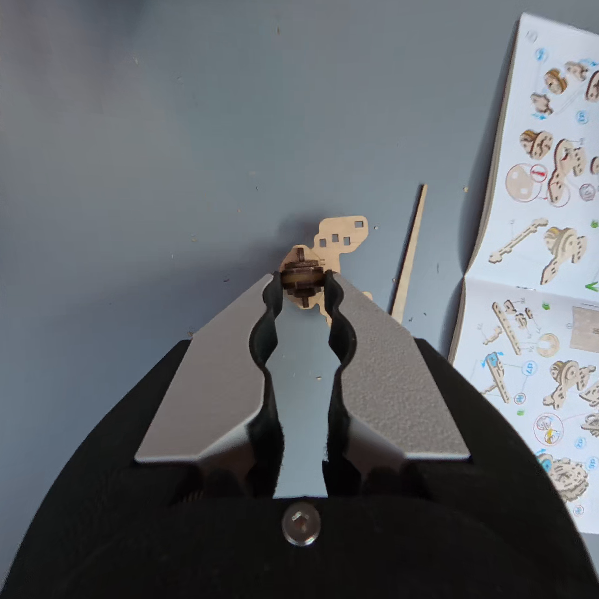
camera depth of point 564,306: 20 cm
point 464,450/point 417,135 farther from lens: point 417,135
depth of point 356,32: 18 cm
point 203,464 vs point 356,163 nearer: point 203,464
depth of point 101,274: 18 cm
